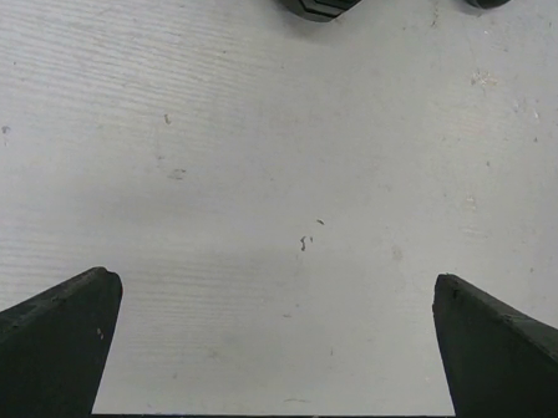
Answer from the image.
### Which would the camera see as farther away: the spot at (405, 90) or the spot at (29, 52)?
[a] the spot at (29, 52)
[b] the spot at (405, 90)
b

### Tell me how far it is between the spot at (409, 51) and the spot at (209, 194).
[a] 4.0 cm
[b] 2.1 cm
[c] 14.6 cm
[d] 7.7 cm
c

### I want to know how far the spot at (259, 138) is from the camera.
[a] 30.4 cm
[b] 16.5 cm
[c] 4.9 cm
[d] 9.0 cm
a

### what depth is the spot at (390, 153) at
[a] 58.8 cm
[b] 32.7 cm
b

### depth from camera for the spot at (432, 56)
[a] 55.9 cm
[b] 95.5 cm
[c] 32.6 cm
c

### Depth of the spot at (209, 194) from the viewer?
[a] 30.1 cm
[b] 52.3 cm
a

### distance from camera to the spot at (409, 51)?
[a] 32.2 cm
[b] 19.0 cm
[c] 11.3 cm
a

